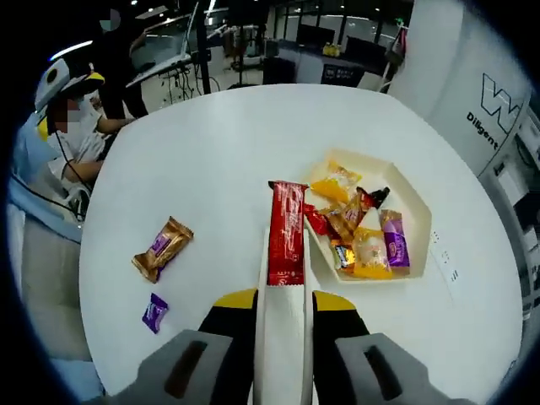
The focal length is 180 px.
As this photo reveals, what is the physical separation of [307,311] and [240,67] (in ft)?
10.624

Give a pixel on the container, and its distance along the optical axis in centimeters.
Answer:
(423, 222), 20.8 centimeters

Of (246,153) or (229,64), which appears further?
(229,64)

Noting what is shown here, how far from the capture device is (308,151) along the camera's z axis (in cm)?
29.6

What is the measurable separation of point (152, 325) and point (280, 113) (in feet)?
1.486

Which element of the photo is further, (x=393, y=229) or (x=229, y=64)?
(x=229, y=64)

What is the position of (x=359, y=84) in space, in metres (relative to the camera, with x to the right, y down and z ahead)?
(1.003, -1.581, 1.657)

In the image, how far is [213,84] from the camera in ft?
8.197

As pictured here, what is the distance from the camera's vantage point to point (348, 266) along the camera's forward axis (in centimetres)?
17.5

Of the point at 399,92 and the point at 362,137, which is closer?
the point at 362,137

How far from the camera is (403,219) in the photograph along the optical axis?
22.6 cm

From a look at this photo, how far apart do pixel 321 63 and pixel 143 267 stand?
221.4cm

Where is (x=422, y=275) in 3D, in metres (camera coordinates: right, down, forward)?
(0.168, 0.076, 0.150)

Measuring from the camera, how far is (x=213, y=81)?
2602 mm

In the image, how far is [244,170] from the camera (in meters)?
0.262

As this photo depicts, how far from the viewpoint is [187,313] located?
0.149 metres

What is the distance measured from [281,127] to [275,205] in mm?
256

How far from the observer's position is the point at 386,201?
0.242 meters
